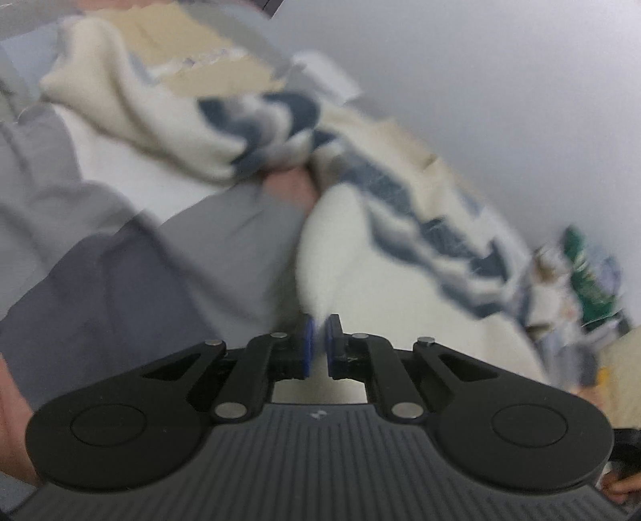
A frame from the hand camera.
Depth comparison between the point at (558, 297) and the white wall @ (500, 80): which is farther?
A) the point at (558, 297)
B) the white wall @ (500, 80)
B
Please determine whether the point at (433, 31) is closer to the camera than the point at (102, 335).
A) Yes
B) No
B
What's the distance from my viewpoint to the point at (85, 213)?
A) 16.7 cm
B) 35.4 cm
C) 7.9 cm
A
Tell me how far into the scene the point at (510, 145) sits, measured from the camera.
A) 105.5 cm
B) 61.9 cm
A
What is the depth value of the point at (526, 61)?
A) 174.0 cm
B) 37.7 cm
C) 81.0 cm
C
